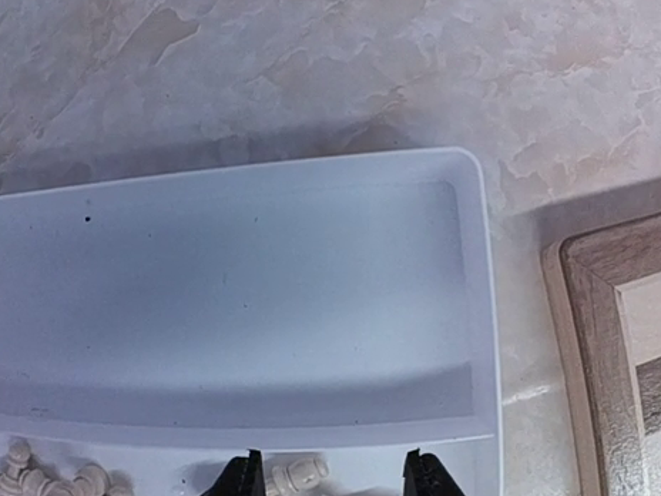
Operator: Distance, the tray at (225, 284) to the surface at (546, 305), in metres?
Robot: 0.135 metres
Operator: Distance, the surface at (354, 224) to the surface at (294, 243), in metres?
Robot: 0.026 metres
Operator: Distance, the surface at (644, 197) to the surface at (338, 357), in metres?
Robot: 0.156 metres
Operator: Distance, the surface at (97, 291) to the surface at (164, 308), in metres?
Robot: 0.035 metres
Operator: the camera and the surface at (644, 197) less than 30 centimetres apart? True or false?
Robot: true
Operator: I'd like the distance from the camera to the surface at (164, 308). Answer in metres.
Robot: 0.209 metres
